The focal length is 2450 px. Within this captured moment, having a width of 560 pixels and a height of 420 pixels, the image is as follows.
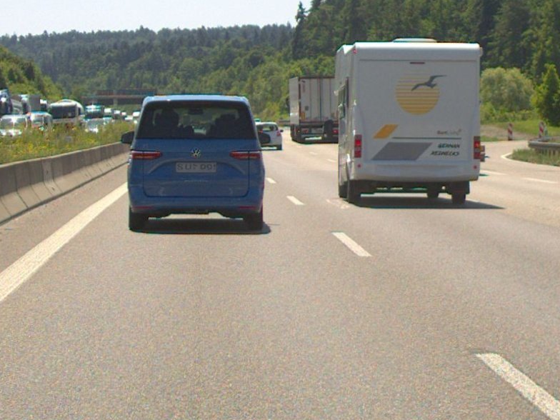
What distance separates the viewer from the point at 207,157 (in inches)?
1249

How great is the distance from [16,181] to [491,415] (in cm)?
2476

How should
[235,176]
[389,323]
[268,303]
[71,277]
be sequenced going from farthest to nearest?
[235,176] → [71,277] → [268,303] → [389,323]

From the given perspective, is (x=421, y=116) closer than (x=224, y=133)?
No

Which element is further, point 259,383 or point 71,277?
point 71,277

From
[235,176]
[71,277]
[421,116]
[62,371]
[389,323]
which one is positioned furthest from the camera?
[421,116]

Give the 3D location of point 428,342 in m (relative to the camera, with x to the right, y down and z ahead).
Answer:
(0.98, 0.87, 16.29)

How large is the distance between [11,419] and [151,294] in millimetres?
8216

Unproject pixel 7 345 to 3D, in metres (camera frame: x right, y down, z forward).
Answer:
(-1.76, 0.87, 15.83)

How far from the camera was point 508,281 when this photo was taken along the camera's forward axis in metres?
22.3

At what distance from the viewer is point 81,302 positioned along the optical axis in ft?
63.5

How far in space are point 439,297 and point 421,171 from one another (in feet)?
75.1

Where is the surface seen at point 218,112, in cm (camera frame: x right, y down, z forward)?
(-81, -127, 3192)

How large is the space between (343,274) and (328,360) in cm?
792

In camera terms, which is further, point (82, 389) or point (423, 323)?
point (423, 323)

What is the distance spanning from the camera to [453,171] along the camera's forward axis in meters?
43.1

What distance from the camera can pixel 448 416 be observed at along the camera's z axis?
486 inches

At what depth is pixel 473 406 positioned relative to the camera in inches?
499

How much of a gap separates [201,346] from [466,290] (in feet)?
17.6

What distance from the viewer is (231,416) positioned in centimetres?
1214

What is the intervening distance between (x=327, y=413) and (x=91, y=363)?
9.08ft

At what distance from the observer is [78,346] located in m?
15.8

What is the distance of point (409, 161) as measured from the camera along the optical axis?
4300cm
